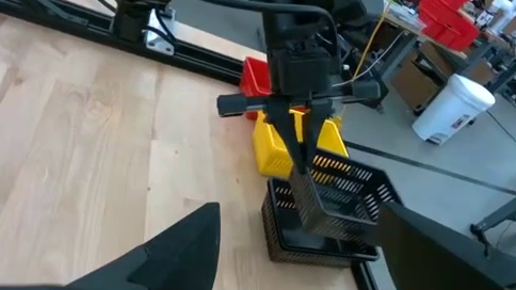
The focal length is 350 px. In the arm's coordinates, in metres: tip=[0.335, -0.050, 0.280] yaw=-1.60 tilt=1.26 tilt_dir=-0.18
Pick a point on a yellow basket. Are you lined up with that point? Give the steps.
Yellow basket: pixel (272, 158)
Going straight down, the gripper lands: below the picture
Offset right in the picture ≈ 0.106 m
Offset up in the picture ≈ 0.323 m
Picture right, in the arm's axes = (cos(yaw), sin(yaw)) = (cos(-1.60), sin(-1.60)) = (-0.029, -1.000)
Picture up, in the arm's axes = (-sin(yaw), cos(yaw)) = (1.000, -0.029)
Move = offset right · picture right + offset up · picture up = 0.106 · (-0.029, -1.000) + 0.323 · (1.000, -0.029) = (0.320, -0.115) m
New position = tip + move = (0.335, -0.050) + (0.320, -0.115) = (0.655, -0.165) m
Distance to move = √(0.320² + (-0.115)²) = 0.340 m
Lined up (within 0.02 m)? 0.340 ≥ 0.02, so no
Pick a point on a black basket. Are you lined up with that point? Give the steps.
Black basket: pixel (343, 190)
Going straight down, the gripper lands: below the picture
Offset right in the picture ≈ 0.215 m
Offset up in the picture ≈ 0.287 m
Picture right, in the arm's axes = (cos(yaw), sin(yaw)) = (cos(-1.60), sin(-1.60)) = (-0.029, -1.000)
Picture up, in the arm's axes = (-sin(yaw), cos(yaw)) = (1.000, -0.029)
Move = offset right · picture right + offset up · picture up = 0.215 · (-0.029, -1.000) + 0.287 · (1.000, -0.029) = (0.281, -0.223) m
New position = tip + move = (0.335, -0.050) + (0.281, -0.223) = (0.616, -0.273) m
Distance to move = √(0.281² + (-0.223)²) = 0.359 m
Lined up (within 0.02 m)? 0.359 ≥ 0.02, so no
